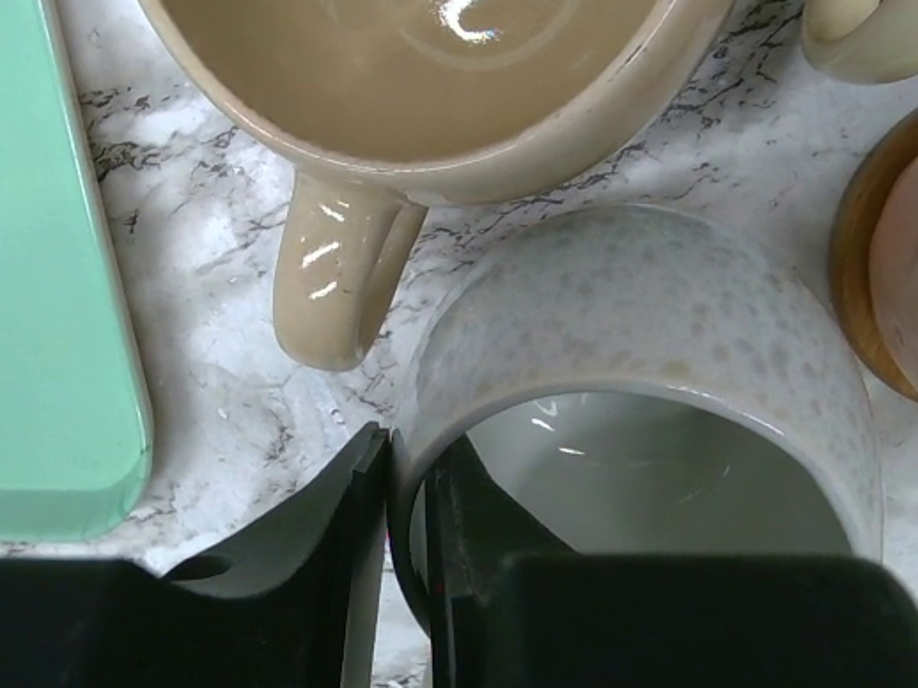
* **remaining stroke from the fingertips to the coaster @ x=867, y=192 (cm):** 5.4
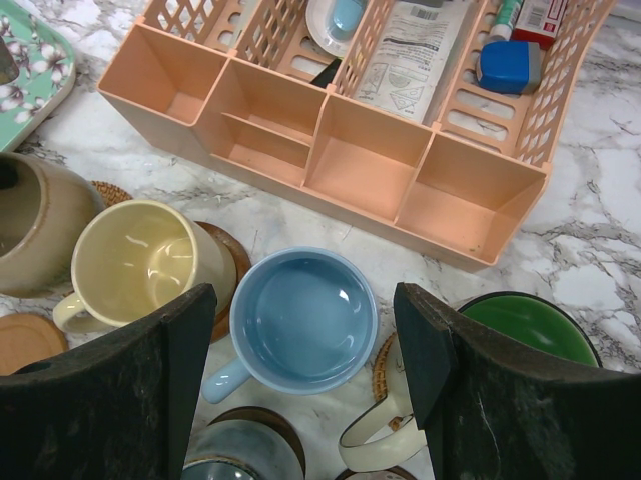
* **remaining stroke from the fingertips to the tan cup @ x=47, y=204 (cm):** 10.4
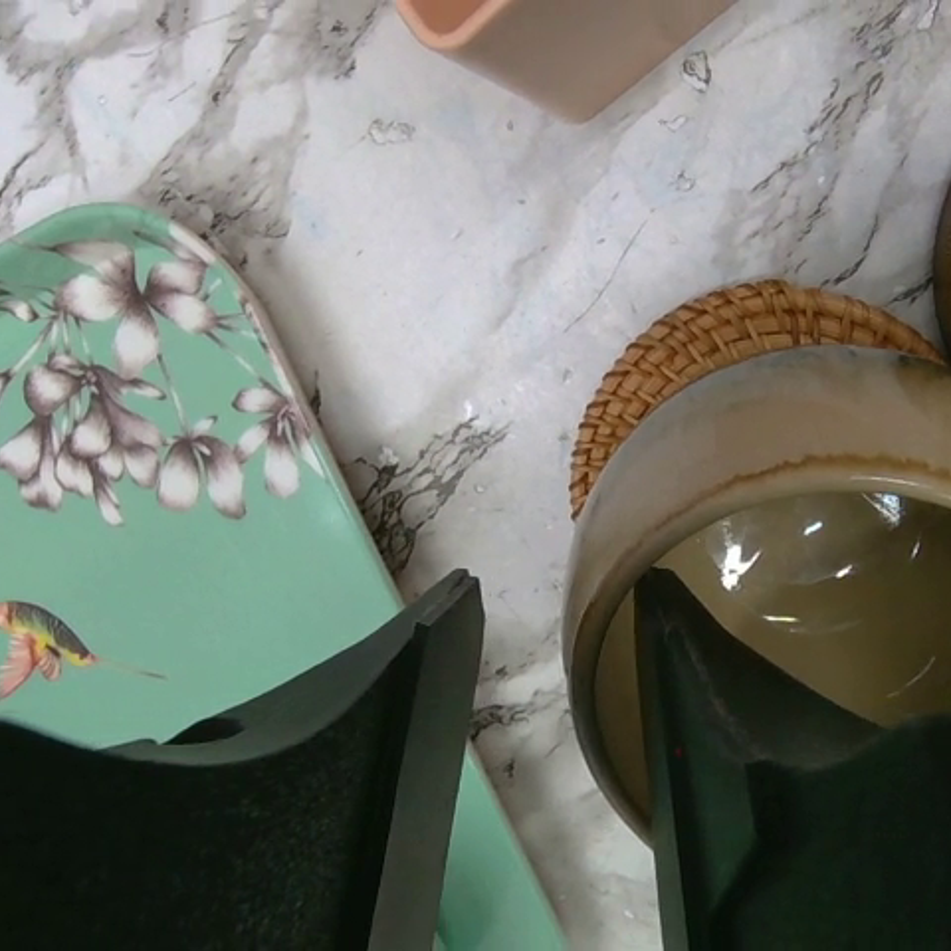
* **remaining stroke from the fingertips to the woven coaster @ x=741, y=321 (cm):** 7.2
